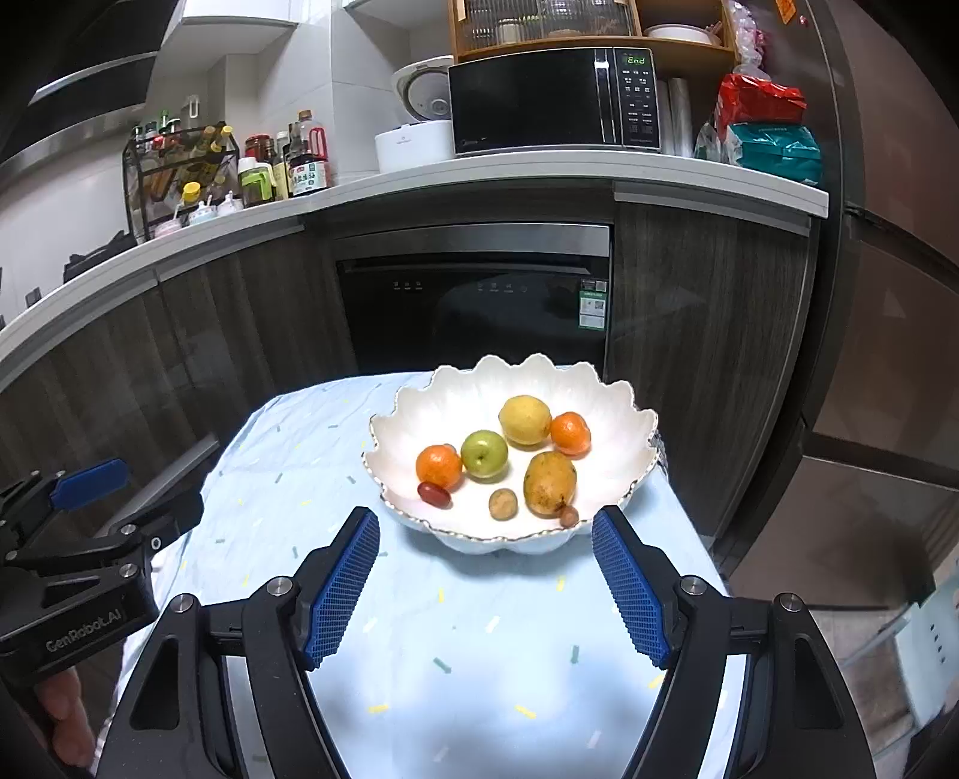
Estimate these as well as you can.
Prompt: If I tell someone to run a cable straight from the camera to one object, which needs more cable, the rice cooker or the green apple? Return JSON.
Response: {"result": "the rice cooker"}

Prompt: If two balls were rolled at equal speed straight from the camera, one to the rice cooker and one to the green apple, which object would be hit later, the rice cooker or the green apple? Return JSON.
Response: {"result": "the rice cooker"}

